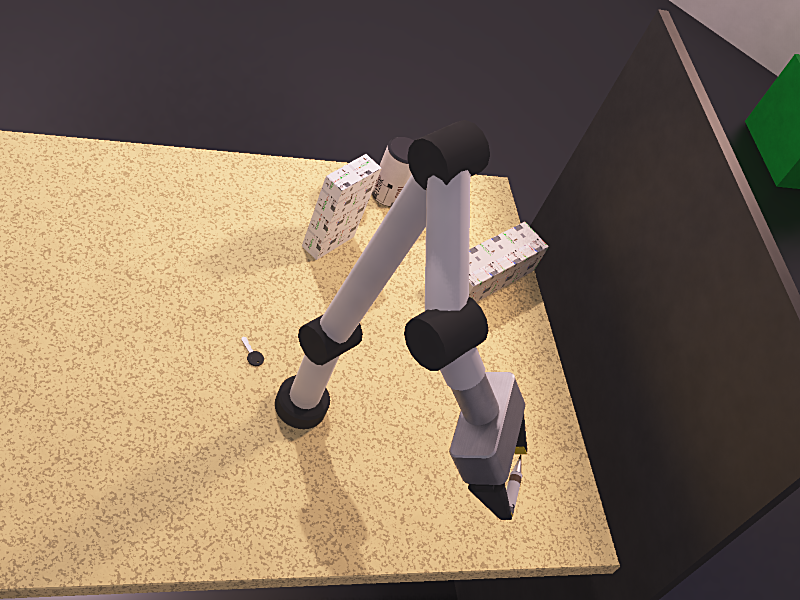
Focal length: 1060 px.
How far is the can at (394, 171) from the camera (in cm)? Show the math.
Actual size ≈ 13.0 cm
Endpoints: (382, 203), (408, 138)
Apparent size = √((408 - 382)² + (203 - 138)²) = 70 px
Depth = focal length × actual size / apparent size = 1060 × 13.0 / 70 = 196.9 cm
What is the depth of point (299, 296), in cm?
176.7
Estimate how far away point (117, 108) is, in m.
3.17
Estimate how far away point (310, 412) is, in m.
1.60
